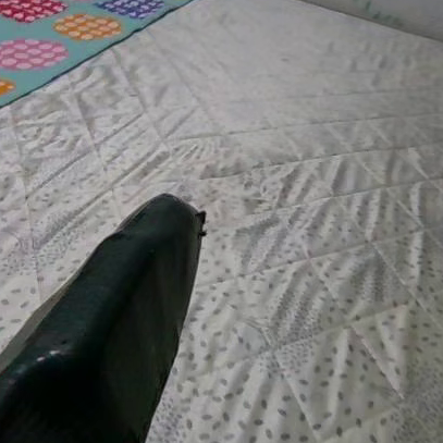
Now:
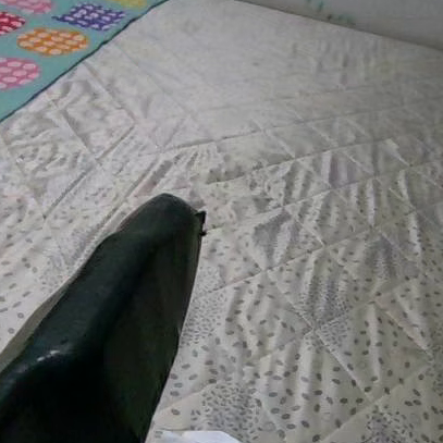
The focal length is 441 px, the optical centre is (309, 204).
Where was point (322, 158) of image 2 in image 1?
[331, 162]
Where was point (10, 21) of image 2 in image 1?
[52, 5]
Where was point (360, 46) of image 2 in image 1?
[404, 48]
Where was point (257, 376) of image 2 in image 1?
[195, 393]
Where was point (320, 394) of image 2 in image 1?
[260, 425]
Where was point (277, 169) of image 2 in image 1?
[278, 169]
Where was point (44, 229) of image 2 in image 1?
[22, 209]
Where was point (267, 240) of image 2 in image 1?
[247, 244]
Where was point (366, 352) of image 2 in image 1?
[325, 383]
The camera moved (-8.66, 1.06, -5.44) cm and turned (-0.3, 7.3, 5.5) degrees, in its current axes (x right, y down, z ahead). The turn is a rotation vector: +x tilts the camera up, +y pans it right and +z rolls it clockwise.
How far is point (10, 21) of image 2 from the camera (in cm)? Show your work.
Match in image 1: (52, 5)
Lens distortion: small
With the camera's turn undone = (52, 5) rotated by (0.3, -7.3, -5.5) degrees = (-51, 14)
Parallax in x = -51 − 10 = -61 px
Pixels from centre = -51 − 309 = -360 px
Depth = (focal length × move right − pixels from centre × move ahead) / parallax = (441 × (-8.66) − (-360) × (-5.44)) / (-61) = (-3819.06 − 1958.4) / (-61) = -5777.46 / (-61) = 94.7 cm
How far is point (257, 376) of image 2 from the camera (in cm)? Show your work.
Match in image 1: (195, 393)
Lens distortion: small
With the camera's turn undone = (195, 393) rotated by (0.3, -7.3, -5.5) degrees = (153, 411)
Parallax in x = 153 − 257 = -104 px
Pixels from centre = 153 − 309 = -156 px
Depth = (focal length × move right − pixels from centre × move ahead) / parallax = (441 × (-8.66) − (-156) × (-5.44)) / (-104) = (-3819.06 − 848.64) / (-104) = -4667.7 / (-104) = 44.9 cm
